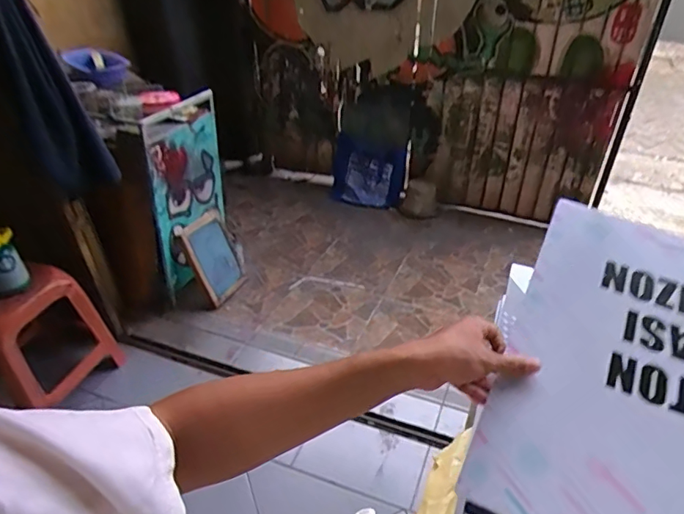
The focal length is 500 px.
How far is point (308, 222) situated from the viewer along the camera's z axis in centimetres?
282.4

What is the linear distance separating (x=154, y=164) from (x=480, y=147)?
1.76m

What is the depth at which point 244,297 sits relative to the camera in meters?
2.25

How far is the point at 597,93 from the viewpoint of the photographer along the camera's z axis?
2375 millimetres

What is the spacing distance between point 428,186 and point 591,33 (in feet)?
3.66

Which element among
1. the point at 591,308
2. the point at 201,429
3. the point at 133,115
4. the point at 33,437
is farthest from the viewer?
the point at 133,115

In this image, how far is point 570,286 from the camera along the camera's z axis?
1.887 feet

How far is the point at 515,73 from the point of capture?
8.151 feet

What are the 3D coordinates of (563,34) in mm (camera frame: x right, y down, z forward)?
(1035, -1039, 2262)

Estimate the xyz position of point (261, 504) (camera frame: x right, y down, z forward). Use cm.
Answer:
(-23.7, 73.8, 151.2)

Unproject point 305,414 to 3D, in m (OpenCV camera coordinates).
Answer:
(-0.032, 0.143, 0.458)

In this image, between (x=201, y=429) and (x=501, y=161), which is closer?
(x=201, y=429)

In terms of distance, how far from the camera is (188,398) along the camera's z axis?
1.413 feet

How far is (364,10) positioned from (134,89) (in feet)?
4.29

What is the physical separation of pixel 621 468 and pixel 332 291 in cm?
185.9

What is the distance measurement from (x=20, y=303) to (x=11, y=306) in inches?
1.36

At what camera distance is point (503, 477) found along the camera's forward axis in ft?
1.49

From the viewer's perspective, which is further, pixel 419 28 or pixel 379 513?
pixel 419 28

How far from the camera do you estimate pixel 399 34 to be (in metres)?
2.67

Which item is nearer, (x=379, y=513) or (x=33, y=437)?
(x=33, y=437)

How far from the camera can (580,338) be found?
0.53 metres

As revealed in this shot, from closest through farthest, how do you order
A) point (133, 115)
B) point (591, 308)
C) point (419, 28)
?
point (591, 308) < point (133, 115) < point (419, 28)

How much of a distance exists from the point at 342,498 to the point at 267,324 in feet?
2.75
